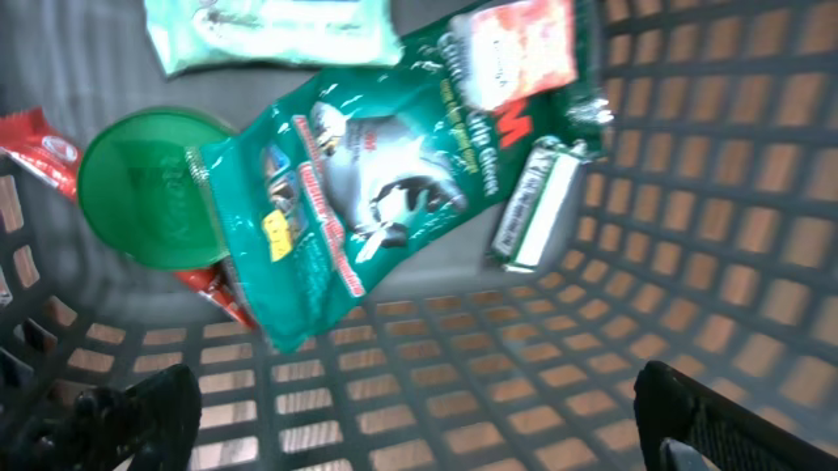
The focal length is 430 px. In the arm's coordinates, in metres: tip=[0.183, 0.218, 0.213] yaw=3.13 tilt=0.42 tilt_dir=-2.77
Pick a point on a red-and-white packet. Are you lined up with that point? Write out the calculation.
Red-and-white packet: pixel (33, 143)
Where the gripper would land: (314, 222)
Error right in the image ≈ -0.122 m
Error up in the image ≈ 0.042 m
Image right, in the arm's axes = (cos(yaw), sin(yaw)) = (cos(3.13), sin(3.13)) = (-1.000, 0.012)
Image up, in the arm's axes = (-sin(yaw), cos(yaw)) = (-0.012, -1.000)
Move = error right · image right + error up · image up = -0.122 · (-1.000, 0.012) + 0.042 · (-0.012, -1.000) = (0.121, -0.043) m
New position = tip + move = (0.183, 0.218) + (0.121, -0.043) = (0.304, 0.175) m
Length of the move = √(0.121² + (-0.043)²) = 0.128 m
Lined up (within 0.02 m)? 0.128 ≥ 0.02, so no
